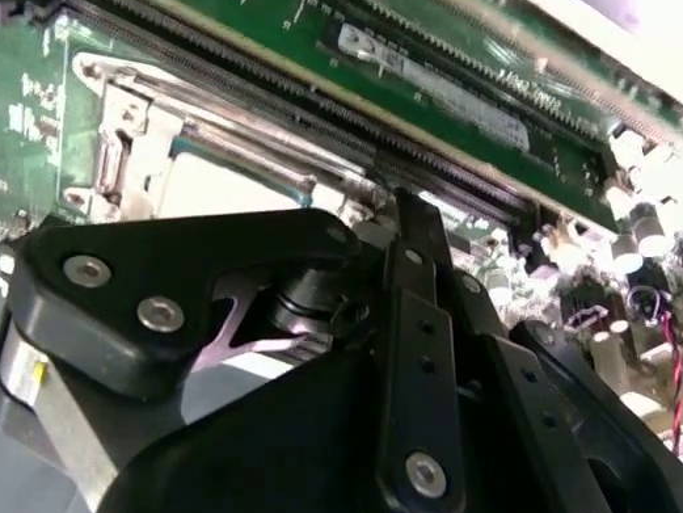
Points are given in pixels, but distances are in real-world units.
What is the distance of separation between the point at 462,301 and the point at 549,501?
2.15 inches

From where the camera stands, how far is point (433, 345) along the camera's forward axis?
0.290 ft

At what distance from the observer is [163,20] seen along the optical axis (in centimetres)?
12.5

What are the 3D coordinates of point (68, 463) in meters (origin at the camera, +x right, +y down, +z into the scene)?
(-0.039, 0.029, 0.075)

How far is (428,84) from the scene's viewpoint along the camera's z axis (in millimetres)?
110

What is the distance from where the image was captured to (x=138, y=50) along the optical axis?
0.436 ft

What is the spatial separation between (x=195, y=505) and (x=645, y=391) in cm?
17.0

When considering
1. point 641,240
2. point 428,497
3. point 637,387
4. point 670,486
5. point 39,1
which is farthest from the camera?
point 637,387

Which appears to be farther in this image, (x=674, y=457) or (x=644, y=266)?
(x=644, y=266)

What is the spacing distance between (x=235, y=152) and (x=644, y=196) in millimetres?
119

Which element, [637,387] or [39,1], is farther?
[637,387]

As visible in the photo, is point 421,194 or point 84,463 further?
point 421,194

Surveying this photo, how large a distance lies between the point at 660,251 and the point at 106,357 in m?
0.147

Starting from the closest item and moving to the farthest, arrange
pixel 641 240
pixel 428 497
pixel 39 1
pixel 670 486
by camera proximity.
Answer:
pixel 428 497 → pixel 670 486 → pixel 39 1 → pixel 641 240

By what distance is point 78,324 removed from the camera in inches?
2.80

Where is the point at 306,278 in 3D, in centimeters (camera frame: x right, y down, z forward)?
(-0.7, 0.5, 11.0)

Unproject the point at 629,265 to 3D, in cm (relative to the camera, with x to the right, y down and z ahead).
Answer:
(8.8, 0.3, 15.3)

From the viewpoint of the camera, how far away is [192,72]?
13.5cm

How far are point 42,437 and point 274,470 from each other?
44 mm

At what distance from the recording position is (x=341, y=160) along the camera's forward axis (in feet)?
0.494

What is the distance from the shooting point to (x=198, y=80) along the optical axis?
0.137m

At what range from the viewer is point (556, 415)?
85mm

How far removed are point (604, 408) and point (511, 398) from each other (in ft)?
0.100
